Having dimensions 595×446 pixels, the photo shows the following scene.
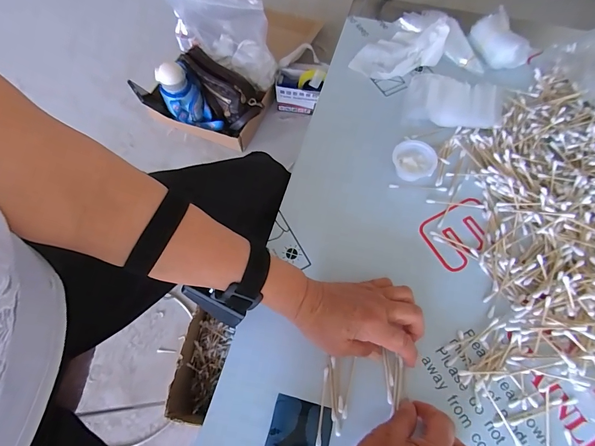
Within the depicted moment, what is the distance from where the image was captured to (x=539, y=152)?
448 mm

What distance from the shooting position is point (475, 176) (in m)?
0.441

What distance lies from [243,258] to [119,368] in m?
0.665

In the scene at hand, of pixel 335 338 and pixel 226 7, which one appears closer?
pixel 335 338

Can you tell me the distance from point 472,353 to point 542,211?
18.2cm

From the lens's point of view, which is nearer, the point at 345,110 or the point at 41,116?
the point at 41,116

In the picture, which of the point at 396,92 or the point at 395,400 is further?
the point at 396,92

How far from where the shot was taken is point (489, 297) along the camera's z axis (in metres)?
0.382

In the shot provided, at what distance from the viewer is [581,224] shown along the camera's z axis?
0.385 m

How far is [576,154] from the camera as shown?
1.385 ft

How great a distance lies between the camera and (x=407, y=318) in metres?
0.339

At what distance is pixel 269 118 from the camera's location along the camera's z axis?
1.071 m

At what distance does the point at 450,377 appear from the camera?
13.97 inches

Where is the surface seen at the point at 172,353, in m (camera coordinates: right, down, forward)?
(-0.294, 0.305, 0.799)

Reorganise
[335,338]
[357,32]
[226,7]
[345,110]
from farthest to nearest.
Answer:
[226,7] → [357,32] → [345,110] → [335,338]

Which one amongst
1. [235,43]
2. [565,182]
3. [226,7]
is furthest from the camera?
[235,43]

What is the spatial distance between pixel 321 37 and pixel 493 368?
44.52 inches

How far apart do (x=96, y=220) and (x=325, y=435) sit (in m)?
0.289

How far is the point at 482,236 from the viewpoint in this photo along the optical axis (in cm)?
41.6

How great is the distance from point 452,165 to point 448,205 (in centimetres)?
5.8

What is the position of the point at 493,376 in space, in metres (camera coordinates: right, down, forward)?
(0.198, 0.155, 0.344)

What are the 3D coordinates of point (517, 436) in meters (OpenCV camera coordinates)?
(0.214, 0.208, 0.331)

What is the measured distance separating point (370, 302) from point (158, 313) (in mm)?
662
